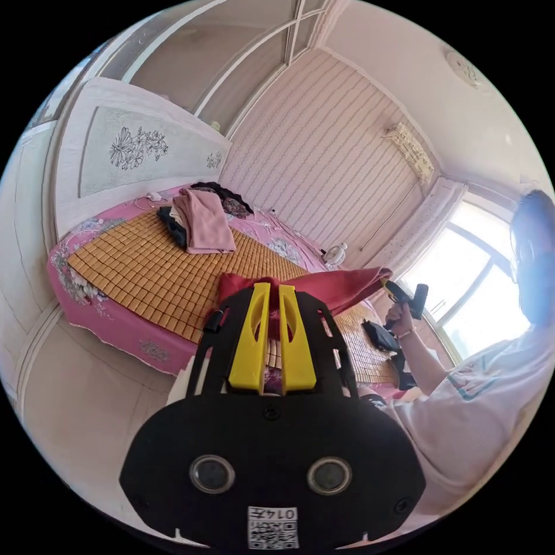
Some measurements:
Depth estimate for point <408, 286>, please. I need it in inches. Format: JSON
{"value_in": 77.7}
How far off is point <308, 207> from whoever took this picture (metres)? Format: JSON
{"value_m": 2.111}
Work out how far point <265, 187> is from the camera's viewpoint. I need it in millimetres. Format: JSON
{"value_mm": 1959}
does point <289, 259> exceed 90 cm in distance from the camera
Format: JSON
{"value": true}
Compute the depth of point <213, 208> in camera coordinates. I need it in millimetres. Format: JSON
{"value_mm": 737}
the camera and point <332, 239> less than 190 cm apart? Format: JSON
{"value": false}
